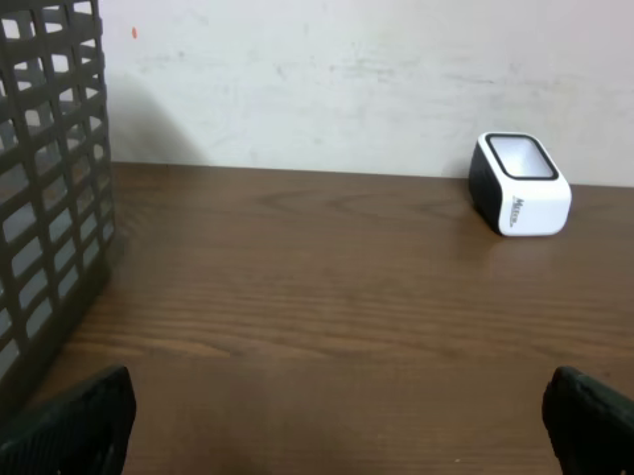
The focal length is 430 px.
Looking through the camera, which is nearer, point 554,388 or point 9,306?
point 554,388

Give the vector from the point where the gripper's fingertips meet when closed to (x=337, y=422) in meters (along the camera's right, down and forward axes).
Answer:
(0.010, 0.086, 0.181)

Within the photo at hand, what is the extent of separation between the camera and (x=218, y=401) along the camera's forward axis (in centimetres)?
28.6

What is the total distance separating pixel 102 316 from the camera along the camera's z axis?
1.143 ft

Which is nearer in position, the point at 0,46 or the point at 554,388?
the point at 554,388

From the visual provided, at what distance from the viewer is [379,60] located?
541 mm

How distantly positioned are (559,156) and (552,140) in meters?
0.029

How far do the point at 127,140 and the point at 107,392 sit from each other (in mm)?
575

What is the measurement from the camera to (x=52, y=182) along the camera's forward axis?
26.5 cm

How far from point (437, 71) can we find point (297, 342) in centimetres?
40.5

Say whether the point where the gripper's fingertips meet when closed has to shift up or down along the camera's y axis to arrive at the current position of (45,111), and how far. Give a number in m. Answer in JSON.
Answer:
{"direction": "up", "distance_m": 0.106}

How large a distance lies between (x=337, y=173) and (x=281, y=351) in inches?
13.24

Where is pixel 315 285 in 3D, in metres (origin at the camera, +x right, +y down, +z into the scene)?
(-0.001, 0.044, 0.393)

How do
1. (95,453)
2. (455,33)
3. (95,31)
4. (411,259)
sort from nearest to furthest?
(95,453) < (95,31) < (411,259) < (455,33)

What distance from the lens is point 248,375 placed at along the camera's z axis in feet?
0.999

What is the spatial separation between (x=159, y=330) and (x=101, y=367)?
0.047 m

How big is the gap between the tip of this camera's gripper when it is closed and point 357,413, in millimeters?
206

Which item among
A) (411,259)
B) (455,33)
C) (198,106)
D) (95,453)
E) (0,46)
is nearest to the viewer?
(95,453)

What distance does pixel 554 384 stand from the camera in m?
0.089

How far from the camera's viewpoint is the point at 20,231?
240mm

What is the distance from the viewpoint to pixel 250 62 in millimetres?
544

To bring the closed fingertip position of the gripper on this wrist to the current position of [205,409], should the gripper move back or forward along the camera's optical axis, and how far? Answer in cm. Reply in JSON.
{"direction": "forward", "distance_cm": 18.6}

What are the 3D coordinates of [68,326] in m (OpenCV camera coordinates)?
(-0.181, 0.065, 0.320)

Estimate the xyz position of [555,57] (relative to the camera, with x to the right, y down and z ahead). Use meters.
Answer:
(0.312, -0.236, 0.541)

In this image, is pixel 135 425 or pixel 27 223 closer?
pixel 27 223

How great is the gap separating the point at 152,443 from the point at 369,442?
131mm

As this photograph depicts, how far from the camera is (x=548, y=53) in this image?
0.538m
